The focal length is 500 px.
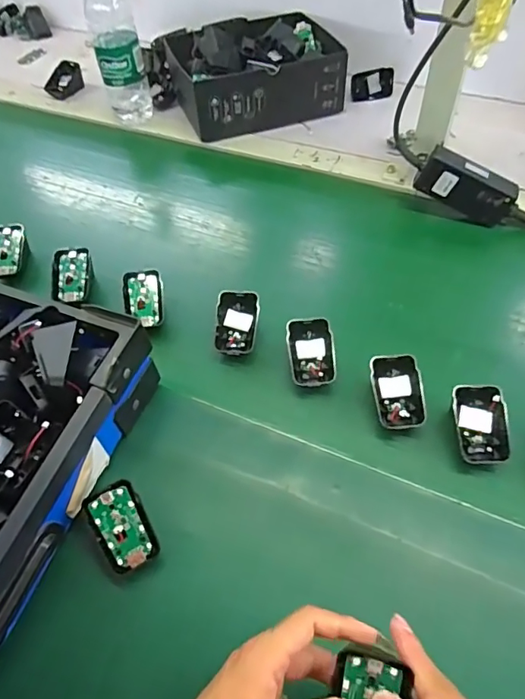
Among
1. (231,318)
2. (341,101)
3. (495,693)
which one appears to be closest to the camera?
(495,693)

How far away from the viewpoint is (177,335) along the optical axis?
563mm

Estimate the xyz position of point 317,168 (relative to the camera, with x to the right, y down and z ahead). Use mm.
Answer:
(79, -260, 722)

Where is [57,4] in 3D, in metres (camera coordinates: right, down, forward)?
(-0.437, -0.733, 1.067)

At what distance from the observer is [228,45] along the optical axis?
783 millimetres

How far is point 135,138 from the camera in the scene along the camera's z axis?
0.808 metres

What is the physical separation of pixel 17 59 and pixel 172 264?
71.9 cm

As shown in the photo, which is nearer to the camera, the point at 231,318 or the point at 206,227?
the point at 231,318

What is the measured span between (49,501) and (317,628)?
0.221 metres

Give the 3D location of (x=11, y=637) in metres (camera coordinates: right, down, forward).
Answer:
(-0.197, 0.226, 0.387)

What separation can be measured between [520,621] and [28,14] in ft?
4.401

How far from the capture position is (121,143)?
2.702 ft

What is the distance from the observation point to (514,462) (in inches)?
17.83

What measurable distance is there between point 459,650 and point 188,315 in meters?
0.409

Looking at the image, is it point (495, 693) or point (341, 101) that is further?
point (341, 101)

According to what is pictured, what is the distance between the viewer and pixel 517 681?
36.2 cm

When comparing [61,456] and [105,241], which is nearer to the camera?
[61,456]

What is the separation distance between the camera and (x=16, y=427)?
409mm

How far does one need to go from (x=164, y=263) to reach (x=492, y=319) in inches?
17.52

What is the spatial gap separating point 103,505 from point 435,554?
0.889 ft

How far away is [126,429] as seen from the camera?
470 mm

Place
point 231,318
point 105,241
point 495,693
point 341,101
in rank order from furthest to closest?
point 341,101 > point 105,241 > point 231,318 > point 495,693

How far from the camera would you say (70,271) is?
586 mm
